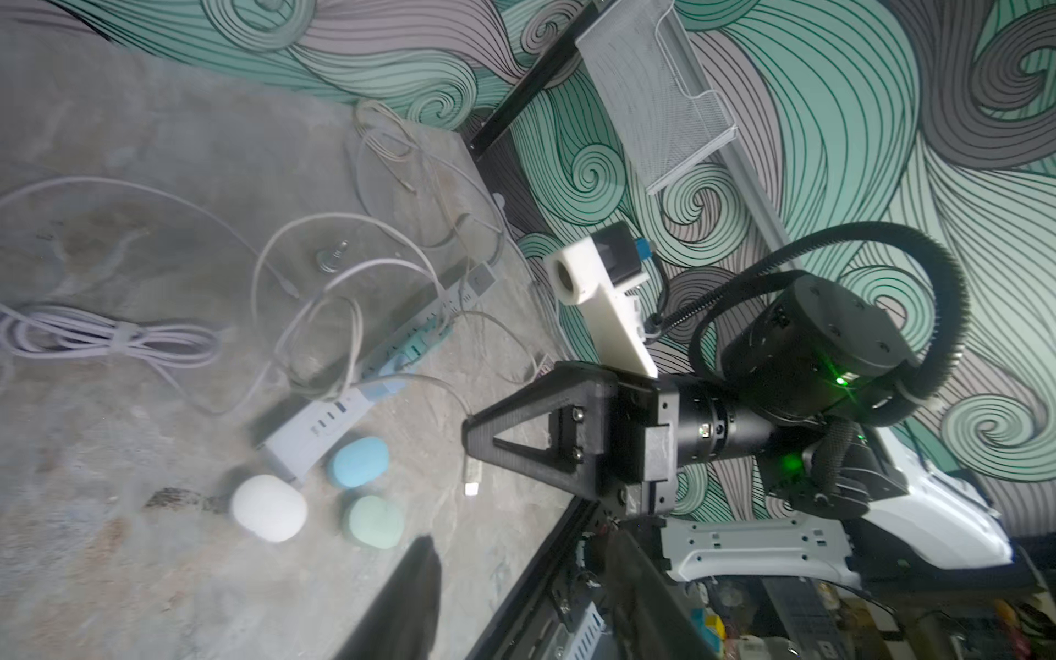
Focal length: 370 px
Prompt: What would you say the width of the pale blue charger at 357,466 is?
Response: Around 4.1 cm

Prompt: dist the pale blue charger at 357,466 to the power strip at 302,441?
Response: Around 5.8 cm

